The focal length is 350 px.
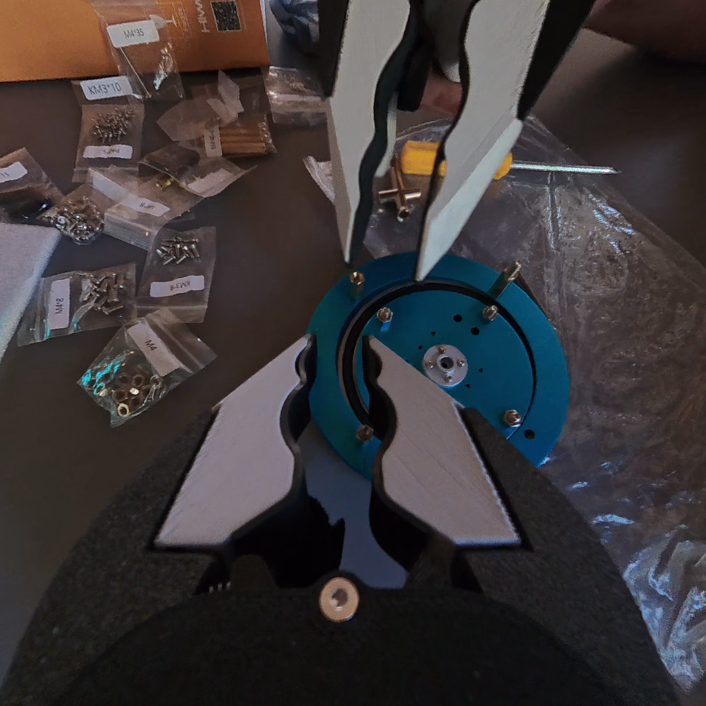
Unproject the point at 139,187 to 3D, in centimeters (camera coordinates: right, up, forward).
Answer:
(-13.2, 10.1, 22.0)

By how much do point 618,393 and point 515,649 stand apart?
18.4 cm

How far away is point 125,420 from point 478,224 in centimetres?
22.8

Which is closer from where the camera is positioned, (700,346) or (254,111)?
(700,346)

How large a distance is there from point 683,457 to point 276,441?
0.671 feet

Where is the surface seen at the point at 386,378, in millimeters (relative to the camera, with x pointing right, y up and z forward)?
(10, -8, 106)

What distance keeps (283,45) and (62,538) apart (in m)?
0.36

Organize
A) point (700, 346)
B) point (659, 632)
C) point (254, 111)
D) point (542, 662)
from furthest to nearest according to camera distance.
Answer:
point (254, 111) → point (700, 346) → point (659, 632) → point (542, 662)

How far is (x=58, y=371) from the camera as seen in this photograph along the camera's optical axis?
175 millimetres

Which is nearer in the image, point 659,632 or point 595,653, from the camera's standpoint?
point 595,653

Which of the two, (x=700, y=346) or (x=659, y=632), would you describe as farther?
(x=700, y=346)

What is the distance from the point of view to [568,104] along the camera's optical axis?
0.28 m

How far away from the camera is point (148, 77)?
9.91 inches

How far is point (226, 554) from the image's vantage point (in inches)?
2.36

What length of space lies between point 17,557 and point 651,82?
0.50m

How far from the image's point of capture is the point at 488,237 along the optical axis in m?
0.22

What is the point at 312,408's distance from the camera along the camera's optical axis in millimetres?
152

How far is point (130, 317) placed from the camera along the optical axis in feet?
0.62

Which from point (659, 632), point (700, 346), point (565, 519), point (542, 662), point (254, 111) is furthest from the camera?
point (254, 111)

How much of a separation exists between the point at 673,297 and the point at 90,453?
1.067 ft

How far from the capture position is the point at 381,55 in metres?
0.14

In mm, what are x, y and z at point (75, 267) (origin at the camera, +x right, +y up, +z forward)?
(-158, 48, 199)

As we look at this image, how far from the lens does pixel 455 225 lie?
0.14 m
